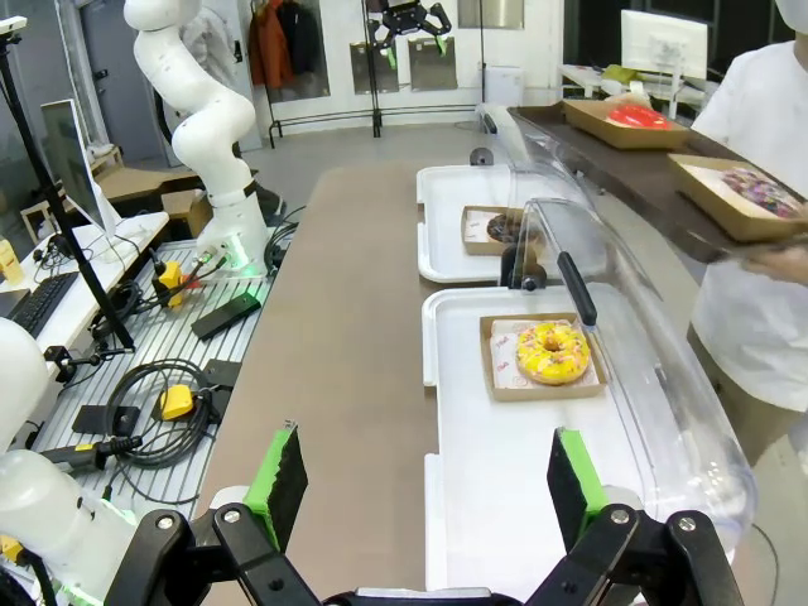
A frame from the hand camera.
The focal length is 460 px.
**Relative to the photo, should the cardboard box @ (477, 243) be pushed down or up so it arrives at the yellow donut?**
down

**Would the yellow donut have to shift to the right or to the left to be centred horizontally in the shot?**
left

**Is the yellow donut slimmer than 4 centimetres? Write 1 for yes and 0 for no.**
0

